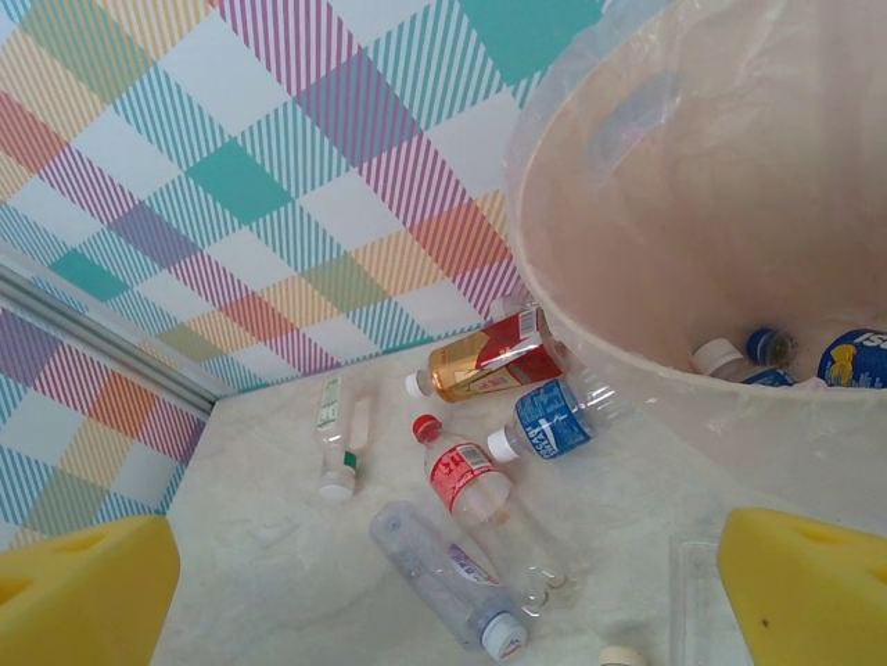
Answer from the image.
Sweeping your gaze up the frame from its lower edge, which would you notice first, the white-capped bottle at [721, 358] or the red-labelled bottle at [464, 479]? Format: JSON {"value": "the red-labelled bottle"}
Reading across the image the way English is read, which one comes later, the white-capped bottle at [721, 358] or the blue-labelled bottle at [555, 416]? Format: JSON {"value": "the white-capped bottle"}
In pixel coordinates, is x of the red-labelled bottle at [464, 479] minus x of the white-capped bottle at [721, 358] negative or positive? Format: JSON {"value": "negative"}
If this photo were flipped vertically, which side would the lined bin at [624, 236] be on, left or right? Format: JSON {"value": "right"}
